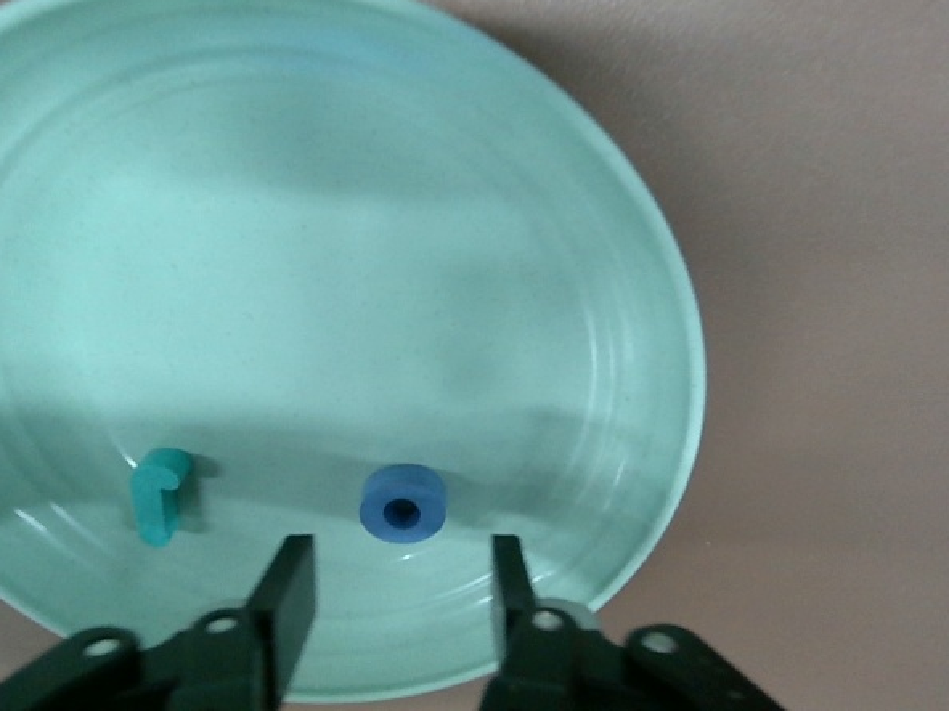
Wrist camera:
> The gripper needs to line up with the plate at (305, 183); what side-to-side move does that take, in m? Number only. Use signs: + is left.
0.020
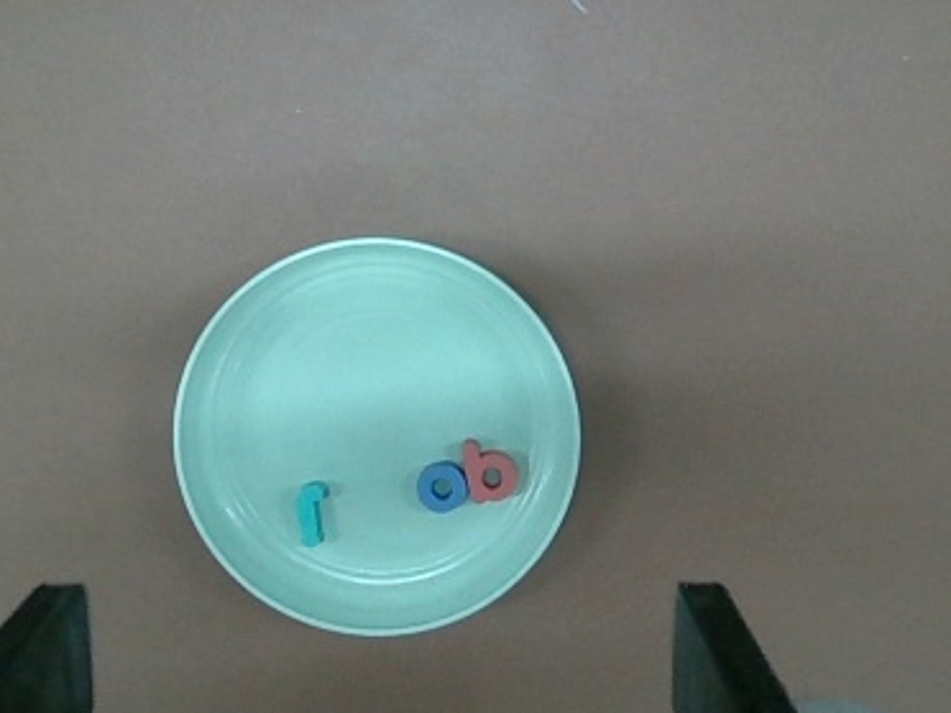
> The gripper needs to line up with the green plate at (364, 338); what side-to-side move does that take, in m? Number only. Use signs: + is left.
0.032
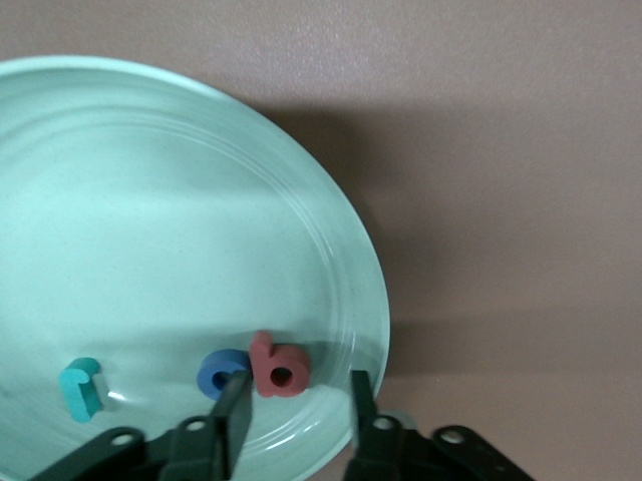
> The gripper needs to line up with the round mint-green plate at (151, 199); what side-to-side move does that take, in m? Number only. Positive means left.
0.057
